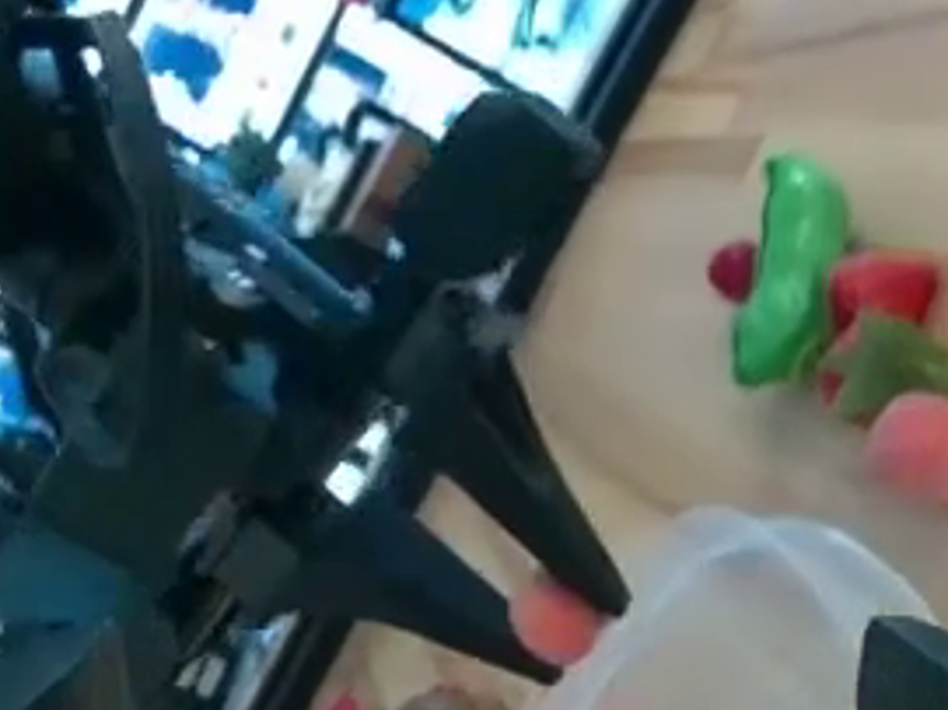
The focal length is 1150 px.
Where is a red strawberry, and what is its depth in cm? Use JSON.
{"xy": [886, 281], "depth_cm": 35.1}
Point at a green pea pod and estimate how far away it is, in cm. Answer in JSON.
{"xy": [809, 208], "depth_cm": 40.3}
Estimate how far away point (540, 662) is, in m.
0.29
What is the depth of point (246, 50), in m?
3.92
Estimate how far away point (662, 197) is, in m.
0.61
